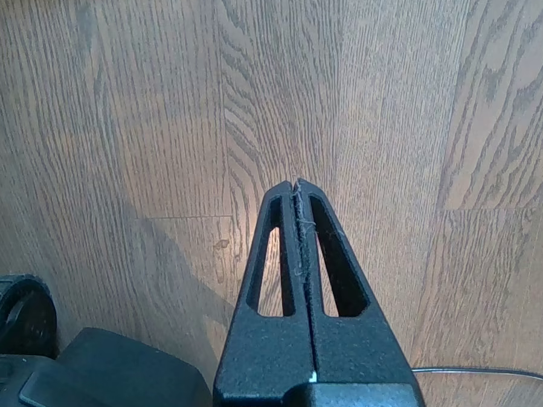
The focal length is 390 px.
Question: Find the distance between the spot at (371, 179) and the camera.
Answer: 45.8 centimeters

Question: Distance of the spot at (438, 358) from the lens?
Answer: 56.6 centimeters

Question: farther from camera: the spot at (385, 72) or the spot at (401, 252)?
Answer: the spot at (401, 252)

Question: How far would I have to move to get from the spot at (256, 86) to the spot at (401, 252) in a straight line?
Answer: 27.2 centimeters

